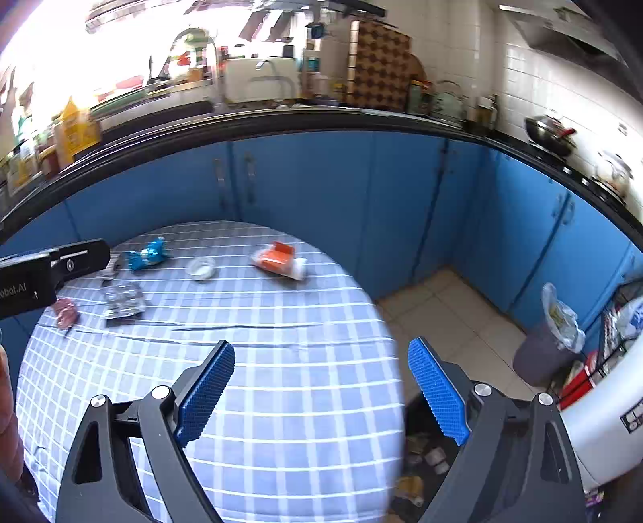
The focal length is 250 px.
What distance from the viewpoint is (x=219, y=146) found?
0.398 metres

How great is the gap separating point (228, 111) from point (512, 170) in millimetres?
1159

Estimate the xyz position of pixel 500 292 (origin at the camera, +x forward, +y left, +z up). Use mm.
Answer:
(1003, -893, -93)

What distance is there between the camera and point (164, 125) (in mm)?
626

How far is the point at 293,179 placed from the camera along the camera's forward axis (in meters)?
0.526

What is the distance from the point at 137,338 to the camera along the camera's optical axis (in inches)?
9.00

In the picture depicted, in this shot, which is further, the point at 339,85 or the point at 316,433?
the point at 339,85

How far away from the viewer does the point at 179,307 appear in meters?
0.270

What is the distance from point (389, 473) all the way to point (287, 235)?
351 mm

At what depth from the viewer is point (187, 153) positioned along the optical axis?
37.1cm

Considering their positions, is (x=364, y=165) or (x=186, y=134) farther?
(x=364, y=165)

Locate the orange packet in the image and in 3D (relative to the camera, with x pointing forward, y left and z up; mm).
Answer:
[279,260], at (298, 52, 16)

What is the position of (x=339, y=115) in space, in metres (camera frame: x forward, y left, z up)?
(0.484, -0.042, 0.363)

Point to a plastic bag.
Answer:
(566, 324)

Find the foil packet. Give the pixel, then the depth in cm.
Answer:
(122,300), 26.3 cm

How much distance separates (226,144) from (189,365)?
0.393m

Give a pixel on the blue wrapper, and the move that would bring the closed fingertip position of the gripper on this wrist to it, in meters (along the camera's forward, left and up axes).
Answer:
[146, 254], offset (0.180, 0.269, 0.065)

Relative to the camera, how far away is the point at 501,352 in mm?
869

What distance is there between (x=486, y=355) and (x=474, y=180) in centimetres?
79.5

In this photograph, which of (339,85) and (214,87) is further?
(339,85)

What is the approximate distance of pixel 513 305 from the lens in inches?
37.50
